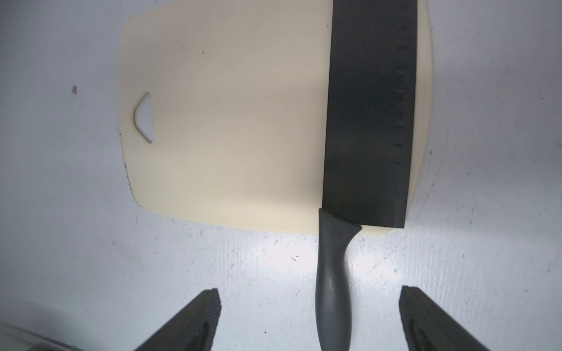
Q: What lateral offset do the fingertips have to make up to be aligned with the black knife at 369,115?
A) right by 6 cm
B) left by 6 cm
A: A)
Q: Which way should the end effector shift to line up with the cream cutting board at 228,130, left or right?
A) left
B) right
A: A)
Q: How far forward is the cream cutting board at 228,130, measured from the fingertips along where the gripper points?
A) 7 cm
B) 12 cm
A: B)
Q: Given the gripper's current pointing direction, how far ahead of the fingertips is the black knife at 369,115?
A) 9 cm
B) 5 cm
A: A)
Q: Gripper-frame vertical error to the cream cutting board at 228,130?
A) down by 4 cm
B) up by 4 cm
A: B)
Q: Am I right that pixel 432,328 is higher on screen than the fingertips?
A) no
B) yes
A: A)
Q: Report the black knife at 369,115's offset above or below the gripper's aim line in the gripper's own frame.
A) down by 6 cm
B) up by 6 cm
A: B)
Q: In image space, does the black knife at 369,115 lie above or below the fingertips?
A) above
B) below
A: A)
